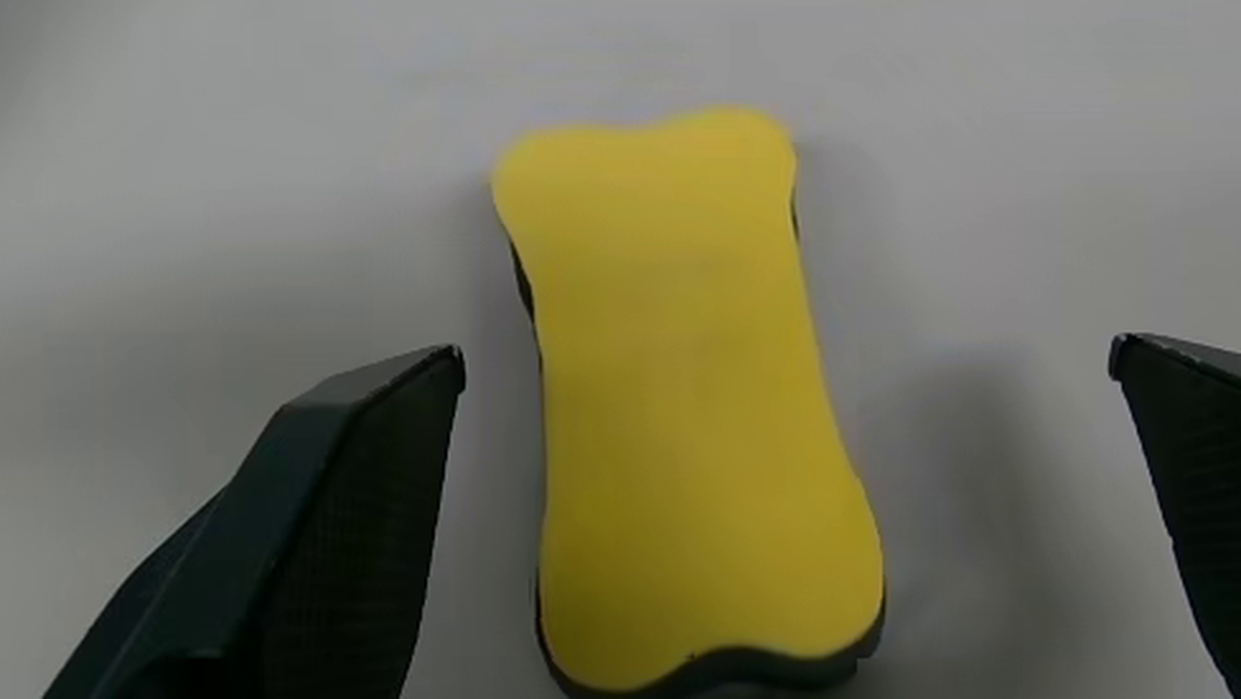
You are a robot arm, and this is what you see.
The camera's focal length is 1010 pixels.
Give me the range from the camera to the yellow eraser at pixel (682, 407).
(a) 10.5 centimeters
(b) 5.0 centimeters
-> (a)
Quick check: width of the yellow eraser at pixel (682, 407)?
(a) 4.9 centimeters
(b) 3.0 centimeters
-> (b)
